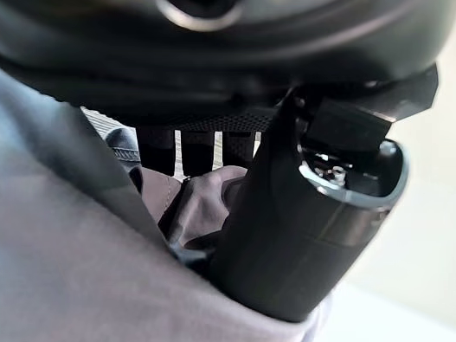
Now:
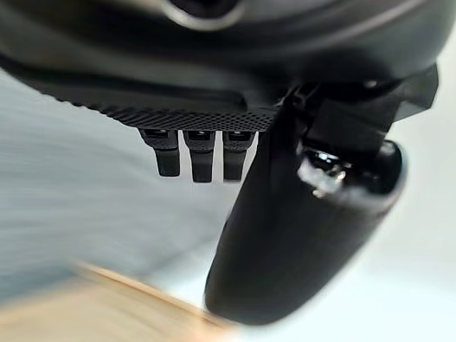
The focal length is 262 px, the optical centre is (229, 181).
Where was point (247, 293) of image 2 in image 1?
on the gripper
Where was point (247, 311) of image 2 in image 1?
on the gripper
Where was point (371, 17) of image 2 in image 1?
on the gripper
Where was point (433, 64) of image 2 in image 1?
on the gripper
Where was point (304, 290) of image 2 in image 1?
on the gripper
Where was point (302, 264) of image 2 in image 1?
on the gripper
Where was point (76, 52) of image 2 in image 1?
on the gripper
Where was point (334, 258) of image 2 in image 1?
on the gripper
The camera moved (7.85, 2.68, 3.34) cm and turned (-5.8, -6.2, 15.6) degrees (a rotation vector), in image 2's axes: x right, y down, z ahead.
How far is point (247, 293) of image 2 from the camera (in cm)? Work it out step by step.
Same point in image 1: it moves with the camera, so can't triangulate
Estimated depth ≈ 8.3 cm
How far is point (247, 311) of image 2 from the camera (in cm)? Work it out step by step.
Same point in image 1: it moves with the camera, so can't triangulate
Estimated depth ≈ 8.7 cm
